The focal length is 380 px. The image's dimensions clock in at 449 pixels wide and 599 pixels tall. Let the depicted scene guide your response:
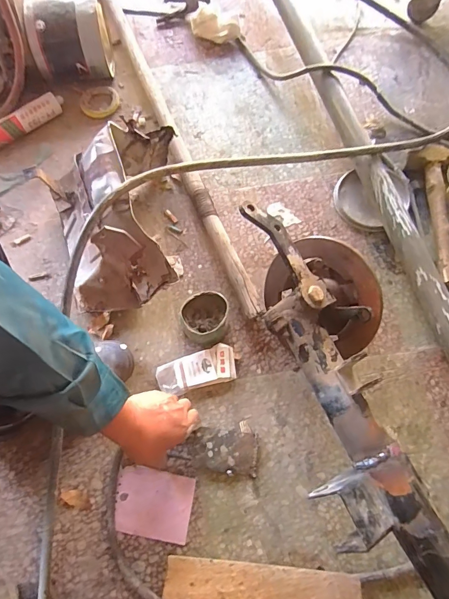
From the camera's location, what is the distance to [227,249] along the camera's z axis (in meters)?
0.721

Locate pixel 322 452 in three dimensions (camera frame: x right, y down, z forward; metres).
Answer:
(0.161, 0.256, 0.625)

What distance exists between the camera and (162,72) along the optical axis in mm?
976

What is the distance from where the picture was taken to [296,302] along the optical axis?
0.556 meters

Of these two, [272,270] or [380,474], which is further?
[272,270]

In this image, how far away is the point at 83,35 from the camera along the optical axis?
0.837 meters

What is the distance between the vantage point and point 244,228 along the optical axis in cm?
78.7

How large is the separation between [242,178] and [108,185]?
0.314m

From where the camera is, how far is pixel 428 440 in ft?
2.085

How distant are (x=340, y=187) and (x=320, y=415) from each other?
483 mm

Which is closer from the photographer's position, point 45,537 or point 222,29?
point 45,537

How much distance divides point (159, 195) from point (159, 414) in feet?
1.597

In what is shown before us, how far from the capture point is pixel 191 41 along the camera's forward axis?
3.330 feet

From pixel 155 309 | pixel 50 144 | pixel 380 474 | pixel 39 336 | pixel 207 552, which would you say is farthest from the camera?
pixel 50 144

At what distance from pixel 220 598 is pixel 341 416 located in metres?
0.301

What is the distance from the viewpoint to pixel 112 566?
1.805 ft

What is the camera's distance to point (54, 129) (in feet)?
2.918

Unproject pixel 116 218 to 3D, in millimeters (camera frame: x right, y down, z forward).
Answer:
(-183, -135, 636)

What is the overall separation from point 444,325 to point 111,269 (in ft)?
1.948

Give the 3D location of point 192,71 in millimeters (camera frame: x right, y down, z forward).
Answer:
(-84, -574, 983)

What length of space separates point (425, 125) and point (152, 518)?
39.04 inches

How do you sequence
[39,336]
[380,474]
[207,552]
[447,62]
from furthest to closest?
[447,62]
[207,552]
[380,474]
[39,336]

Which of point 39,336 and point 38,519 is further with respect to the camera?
point 38,519
